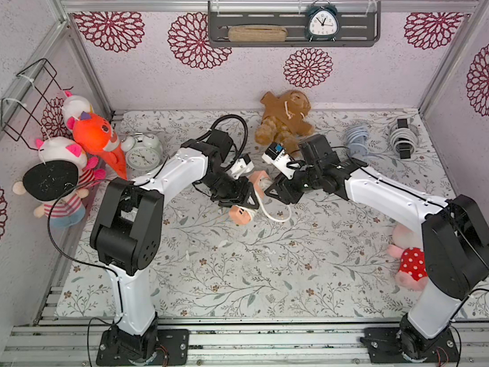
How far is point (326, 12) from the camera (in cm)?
91.3
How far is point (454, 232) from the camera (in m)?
0.47
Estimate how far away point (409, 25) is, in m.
1.03
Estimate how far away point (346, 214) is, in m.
0.98
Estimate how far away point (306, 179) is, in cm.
77.1
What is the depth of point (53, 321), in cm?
81.4
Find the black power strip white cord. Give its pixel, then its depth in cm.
(404, 139), 106.0 cm
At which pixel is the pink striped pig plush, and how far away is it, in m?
(69, 150), 0.854 m
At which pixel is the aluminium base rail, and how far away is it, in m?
(63, 347), 0.772 m
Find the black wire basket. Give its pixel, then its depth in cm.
(24, 114), 76.9 cm
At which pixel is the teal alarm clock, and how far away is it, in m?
(322, 23), 0.915 m
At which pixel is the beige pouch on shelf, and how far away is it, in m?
(236, 33), 0.902 m
